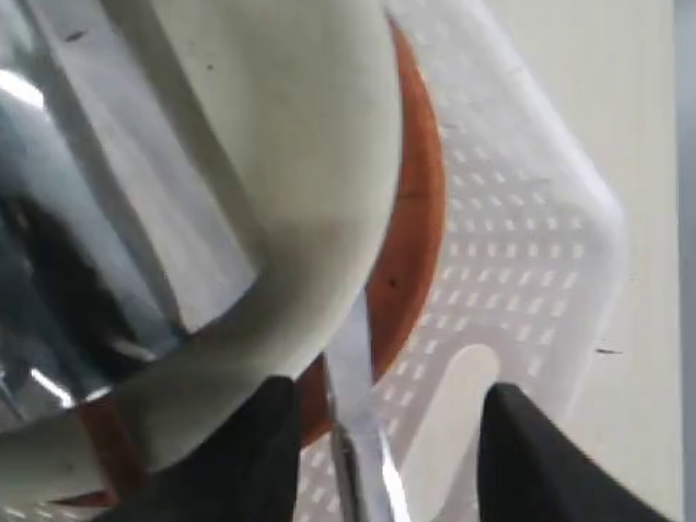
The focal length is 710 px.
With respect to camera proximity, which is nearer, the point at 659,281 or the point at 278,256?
the point at 278,256

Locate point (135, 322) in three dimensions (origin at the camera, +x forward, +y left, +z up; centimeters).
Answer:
(10.8, 3.2, -0.9)

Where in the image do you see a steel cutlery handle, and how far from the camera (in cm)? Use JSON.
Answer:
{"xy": [373, 489], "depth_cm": 14.8}

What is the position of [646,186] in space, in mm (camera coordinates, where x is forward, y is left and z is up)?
(367, -156, 39)

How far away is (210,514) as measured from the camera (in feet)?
0.245

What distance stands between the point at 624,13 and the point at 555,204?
206mm

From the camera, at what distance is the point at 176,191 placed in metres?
0.112

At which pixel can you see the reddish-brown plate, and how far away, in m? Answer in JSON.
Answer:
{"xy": [414, 225], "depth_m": 0.191}

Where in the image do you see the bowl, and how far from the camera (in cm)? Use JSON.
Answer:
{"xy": [305, 153], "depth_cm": 15.0}

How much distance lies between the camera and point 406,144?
0.184 m

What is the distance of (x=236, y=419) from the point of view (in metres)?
0.099

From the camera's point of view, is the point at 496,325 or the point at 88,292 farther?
the point at 496,325

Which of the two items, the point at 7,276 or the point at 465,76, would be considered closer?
the point at 7,276

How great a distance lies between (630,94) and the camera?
1.174 ft

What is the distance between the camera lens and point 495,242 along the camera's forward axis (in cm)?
22.2

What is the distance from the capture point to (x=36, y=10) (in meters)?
0.098

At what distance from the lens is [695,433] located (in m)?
0.687

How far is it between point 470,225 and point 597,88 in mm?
159

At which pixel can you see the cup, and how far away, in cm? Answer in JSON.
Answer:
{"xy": [32, 196], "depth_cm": 10.0}

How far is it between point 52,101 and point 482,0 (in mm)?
233

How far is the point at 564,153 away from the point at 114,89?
0.394ft
